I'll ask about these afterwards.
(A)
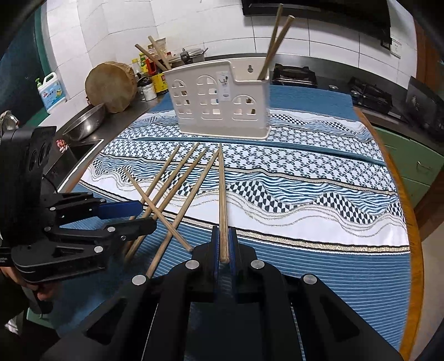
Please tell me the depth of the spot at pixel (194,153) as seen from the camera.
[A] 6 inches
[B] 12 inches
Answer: [B]
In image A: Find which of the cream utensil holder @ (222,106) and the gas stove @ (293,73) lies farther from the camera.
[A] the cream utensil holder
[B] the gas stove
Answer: [B]
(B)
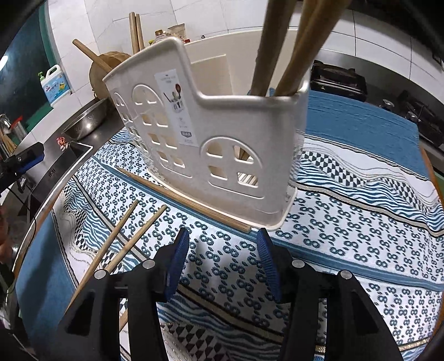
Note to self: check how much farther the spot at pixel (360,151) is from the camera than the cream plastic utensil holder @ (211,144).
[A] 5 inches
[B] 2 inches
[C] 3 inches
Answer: [C]
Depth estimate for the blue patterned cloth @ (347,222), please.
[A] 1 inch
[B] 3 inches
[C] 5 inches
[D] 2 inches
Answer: [C]
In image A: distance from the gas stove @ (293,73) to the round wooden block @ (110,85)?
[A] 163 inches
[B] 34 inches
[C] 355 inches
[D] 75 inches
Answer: [B]
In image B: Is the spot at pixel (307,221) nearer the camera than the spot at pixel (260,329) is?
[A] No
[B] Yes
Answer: [A]
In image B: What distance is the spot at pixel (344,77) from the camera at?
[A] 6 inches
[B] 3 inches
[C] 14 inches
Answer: [C]
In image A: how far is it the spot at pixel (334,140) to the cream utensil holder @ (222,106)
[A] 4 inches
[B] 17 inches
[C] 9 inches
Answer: [C]
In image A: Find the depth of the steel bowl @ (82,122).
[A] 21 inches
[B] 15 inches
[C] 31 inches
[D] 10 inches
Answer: [A]
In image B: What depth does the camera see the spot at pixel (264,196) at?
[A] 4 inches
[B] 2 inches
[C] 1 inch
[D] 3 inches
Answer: [A]
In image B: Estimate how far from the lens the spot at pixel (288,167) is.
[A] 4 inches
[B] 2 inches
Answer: [A]
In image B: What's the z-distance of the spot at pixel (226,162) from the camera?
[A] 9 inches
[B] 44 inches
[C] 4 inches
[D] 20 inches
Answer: [C]
